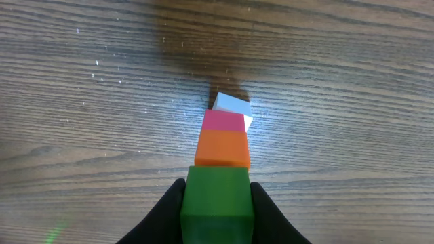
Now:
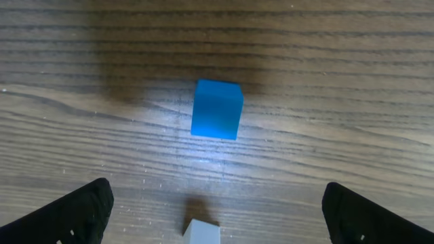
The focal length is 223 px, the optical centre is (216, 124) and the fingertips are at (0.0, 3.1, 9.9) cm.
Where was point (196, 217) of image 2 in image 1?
[223, 90]
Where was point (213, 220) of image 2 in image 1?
[242, 93]
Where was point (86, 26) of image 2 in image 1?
out of view
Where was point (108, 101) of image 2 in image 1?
out of view
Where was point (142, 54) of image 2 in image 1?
out of view
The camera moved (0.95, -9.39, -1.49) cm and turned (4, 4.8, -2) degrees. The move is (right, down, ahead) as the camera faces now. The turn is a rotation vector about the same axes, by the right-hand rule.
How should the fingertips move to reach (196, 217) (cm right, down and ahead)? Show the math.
Match in image 1: (223, 90)
Lens distortion: small
Corrected for the turn = (223, 90) rotated by (-4, -4.8, 2) degrees = (205, 106)
Parallax in y = 106 − 217 = -111 px
Pixels from centre = 106 − 124 = -18 px
Depth = (focal length × move down − pixels from centre × move ahead) ÷ parallax = (223 × (-9.39) − (-18) × (-1.49)) ÷ (-111) = (-2093.97 − 26.82) ÷ (-111) = -2120.79 ÷ (-111) = 19.1 cm
Right of the camera ≈ -1.6 cm
Down from the camera ≈ 8.1 cm
From the fingertips = (right, down, depth) − fingertips = (-1.6, 8.1, 19.1) − (0.0, 3.1, 9.9) = (-1.6, 5.0, 9.2) cm
Between the fingers? no
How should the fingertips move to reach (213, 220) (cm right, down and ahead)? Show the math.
Match in image 1: (242, 93)
Lens distortion: small
Corrected for the turn = (242, 93) rotated by (-4, -4.8, 2) degrees = (224, 109)
Parallax in y = 109 − 220 = -111 px
Pixels from centre = 109 − 124 = -15 px
Depth = (focal length × move down − pixels from centre × move ahead) ÷ parallax = (223 × (-9.39) − (-15) × (-1.49)) ÷ (-111) = (-2093.97 − 22.35) ÷ (-111) = -2116.32 ÷ (-111) = 19.1 cm
Right of the camera = (x − centre x) × depth ÷ focal length = (213 − 216) × 19.1 ÷ 223 = -0.3 cm
Down from the camera = (y − centre y) × depth ÷ focal length = (220 − 124) × 19.1 ÷ 223 = 8.2 cm
From the fingertips = (right, down, depth) − fingertips = (-0.3, 8.2, 19.1) − (0.0, 3.1, 9.9) = (-0.3, 5.1, 9.2) cm
Between the fingers? no
